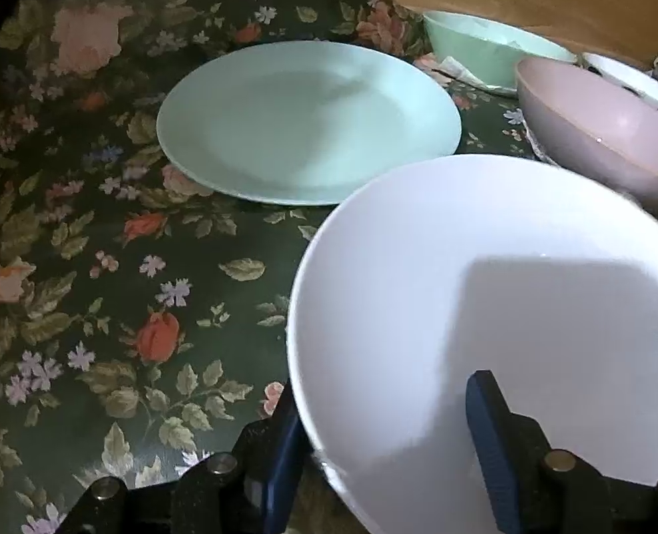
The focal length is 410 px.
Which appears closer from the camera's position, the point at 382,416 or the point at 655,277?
the point at 382,416

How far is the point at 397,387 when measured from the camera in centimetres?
12.0

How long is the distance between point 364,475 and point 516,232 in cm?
12.7

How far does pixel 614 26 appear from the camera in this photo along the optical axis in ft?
1.122

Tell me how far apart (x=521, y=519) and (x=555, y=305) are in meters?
0.115

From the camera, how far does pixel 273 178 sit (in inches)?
8.28

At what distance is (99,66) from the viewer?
23.0cm

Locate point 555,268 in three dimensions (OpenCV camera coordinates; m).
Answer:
(0.099, 0.000, 0.161)

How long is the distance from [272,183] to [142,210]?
69 mm

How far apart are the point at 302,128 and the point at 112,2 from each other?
165mm

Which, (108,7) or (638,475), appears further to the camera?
(108,7)

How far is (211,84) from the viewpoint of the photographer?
0.255 m

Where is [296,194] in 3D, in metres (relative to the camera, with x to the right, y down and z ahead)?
(-0.016, -0.035, 0.196)

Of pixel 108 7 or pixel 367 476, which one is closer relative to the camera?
pixel 367 476

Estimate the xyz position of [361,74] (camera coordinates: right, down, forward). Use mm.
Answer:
(21, -145, 284)

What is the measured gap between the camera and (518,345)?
0.139 metres

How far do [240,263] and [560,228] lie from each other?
147mm

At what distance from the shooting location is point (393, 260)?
0.147 metres

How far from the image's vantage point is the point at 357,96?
269 millimetres

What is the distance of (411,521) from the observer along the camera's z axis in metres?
0.084

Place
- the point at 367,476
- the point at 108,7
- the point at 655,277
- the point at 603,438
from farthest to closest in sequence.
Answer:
the point at 108,7, the point at 655,277, the point at 603,438, the point at 367,476

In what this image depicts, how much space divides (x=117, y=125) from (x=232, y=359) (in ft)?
0.613

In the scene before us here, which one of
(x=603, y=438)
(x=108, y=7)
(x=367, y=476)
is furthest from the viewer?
(x=108, y=7)
